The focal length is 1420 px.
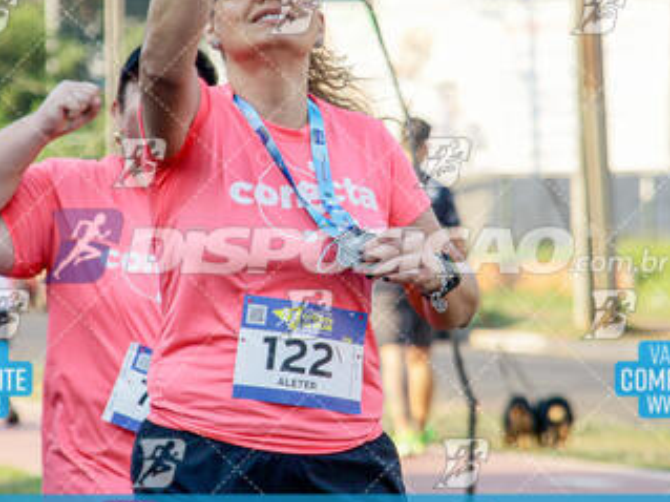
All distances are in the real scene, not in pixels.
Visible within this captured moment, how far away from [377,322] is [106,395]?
17.3 ft

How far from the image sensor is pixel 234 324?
2574 mm

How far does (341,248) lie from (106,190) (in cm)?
111

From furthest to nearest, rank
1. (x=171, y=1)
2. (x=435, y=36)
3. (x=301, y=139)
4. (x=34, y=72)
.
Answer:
(x=435, y=36)
(x=34, y=72)
(x=301, y=139)
(x=171, y=1)

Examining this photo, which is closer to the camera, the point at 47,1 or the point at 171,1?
the point at 171,1

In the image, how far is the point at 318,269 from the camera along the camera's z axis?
2660 mm

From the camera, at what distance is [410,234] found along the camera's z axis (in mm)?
2819

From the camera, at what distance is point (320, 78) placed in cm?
345

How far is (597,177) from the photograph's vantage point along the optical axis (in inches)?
275

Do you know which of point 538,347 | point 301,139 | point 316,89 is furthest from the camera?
point 538,347

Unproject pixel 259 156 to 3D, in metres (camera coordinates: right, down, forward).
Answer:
(-0.14, -0.18, 2.67)

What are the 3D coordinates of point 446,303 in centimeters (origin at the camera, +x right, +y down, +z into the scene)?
(23, 11, 289)

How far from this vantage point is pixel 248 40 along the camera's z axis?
2721 mm

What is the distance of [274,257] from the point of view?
8.55 feet

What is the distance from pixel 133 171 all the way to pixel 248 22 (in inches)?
32.4

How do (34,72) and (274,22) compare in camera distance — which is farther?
(34,72)

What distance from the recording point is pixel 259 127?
2675 millimetres

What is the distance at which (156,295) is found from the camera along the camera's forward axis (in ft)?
12.0

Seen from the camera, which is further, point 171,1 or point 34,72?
point 34,72

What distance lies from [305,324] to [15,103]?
8.53m

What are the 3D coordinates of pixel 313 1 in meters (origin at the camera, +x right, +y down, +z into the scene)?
(-0.04, -0.50, 2.80)

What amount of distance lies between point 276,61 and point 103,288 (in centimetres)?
109

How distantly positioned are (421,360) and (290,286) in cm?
615
